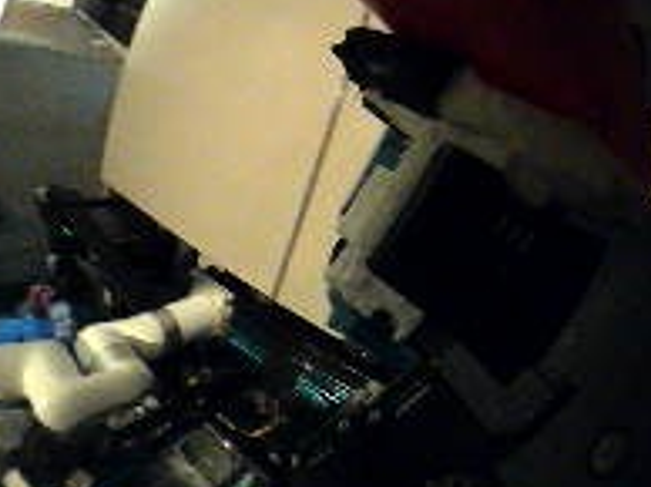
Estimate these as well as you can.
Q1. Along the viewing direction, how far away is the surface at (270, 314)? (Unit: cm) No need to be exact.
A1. 54 centimeters

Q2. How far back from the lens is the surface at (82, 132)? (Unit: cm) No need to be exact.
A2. 120 centimeters

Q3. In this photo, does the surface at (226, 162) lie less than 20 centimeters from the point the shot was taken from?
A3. no

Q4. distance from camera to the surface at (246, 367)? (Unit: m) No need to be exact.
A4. 0.58 meters

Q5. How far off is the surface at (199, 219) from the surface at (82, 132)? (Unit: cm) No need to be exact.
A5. 175 centimeters

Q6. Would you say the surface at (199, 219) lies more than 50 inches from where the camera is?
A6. no

